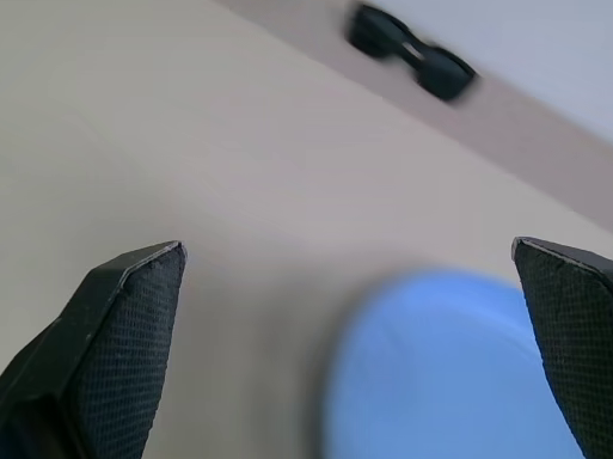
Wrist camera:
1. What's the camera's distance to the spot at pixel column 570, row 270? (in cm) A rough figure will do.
8 centimetres.
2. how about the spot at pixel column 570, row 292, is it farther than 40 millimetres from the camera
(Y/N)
Y.
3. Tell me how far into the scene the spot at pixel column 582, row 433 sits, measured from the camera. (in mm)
76 millimetres.
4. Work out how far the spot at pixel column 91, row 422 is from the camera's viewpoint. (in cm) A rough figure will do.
6 centimetres.
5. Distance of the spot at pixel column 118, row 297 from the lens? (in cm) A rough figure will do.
7 centimetres.
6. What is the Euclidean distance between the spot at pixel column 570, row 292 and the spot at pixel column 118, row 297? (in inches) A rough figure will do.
3 inches.
